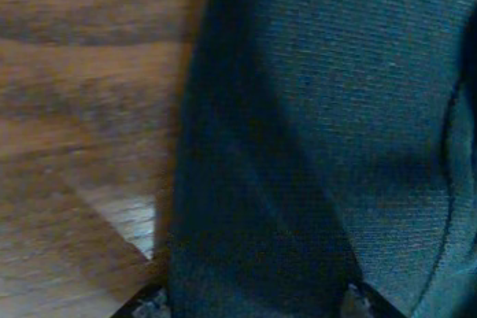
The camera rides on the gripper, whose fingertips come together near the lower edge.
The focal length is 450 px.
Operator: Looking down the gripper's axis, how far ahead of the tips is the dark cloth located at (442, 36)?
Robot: 0.019 metres
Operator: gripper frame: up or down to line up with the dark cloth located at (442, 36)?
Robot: up
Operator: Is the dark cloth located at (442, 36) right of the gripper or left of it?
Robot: right
